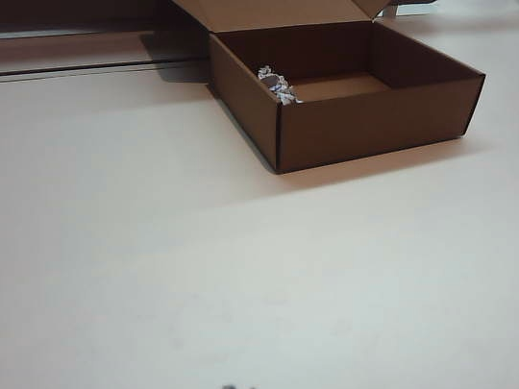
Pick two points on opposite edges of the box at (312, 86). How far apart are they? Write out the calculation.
Real span ≈ 26.8 cm
Opposite edges: (215, 86), (481, 86)
Apparent span = 481 − 215 = 266 px
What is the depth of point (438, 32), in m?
0.704
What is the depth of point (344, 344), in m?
0.243
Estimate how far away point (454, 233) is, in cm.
32.0
